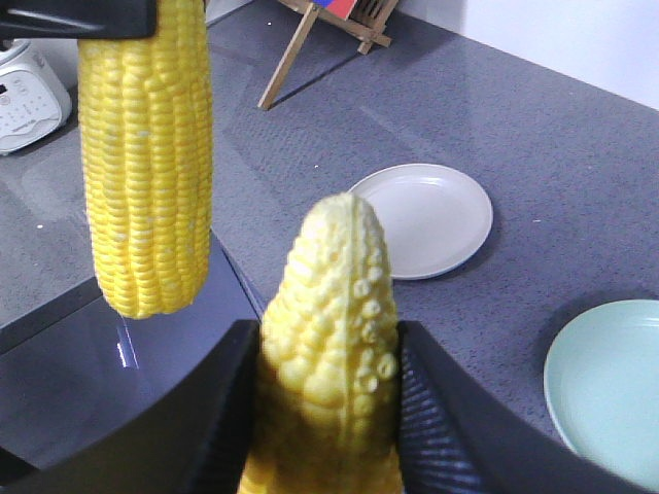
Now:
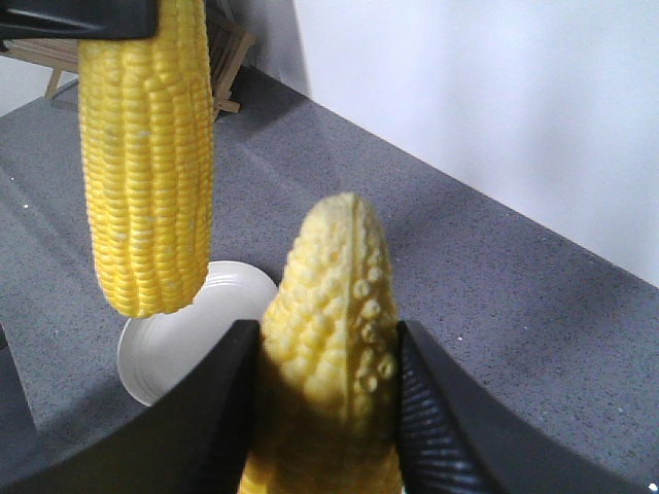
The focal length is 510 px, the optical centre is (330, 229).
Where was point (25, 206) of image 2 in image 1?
hidden
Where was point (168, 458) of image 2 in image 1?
on the gripper
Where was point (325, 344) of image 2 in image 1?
moved
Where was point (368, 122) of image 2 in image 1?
[533, 51]
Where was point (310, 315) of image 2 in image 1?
moved
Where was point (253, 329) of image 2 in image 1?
on the gripper
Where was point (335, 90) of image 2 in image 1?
[499, 20]
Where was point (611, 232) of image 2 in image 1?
out of view
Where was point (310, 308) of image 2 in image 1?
moved
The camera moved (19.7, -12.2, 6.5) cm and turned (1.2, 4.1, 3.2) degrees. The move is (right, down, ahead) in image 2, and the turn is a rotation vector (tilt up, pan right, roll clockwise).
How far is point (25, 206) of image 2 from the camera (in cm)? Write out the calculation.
In image 1: hidden, so can't triangulate
Estimated depth ≈ 88.6 cm
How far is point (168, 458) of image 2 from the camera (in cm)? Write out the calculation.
In image 1: it moves with the camera, so can't triangulate
Estimated depth ≈ 6.5 cm
